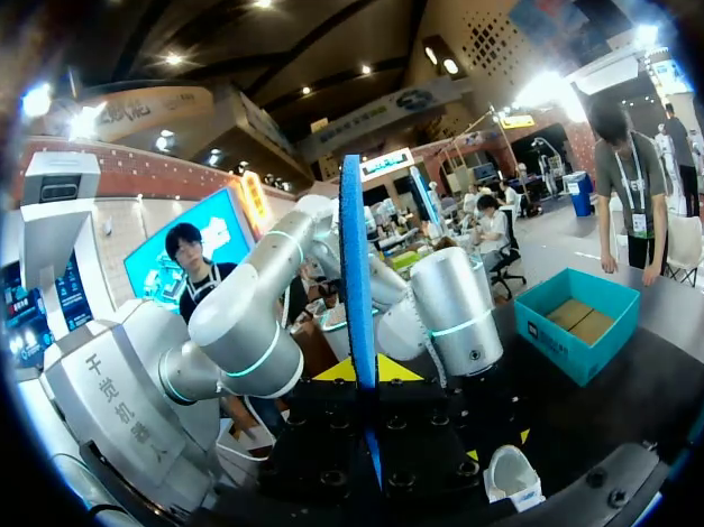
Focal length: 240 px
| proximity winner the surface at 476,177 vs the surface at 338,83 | The surface at 338,83. |
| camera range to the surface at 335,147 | 6.2 m. |
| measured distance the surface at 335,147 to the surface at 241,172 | 2.8 m. |
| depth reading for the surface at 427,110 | 5.2 m. |
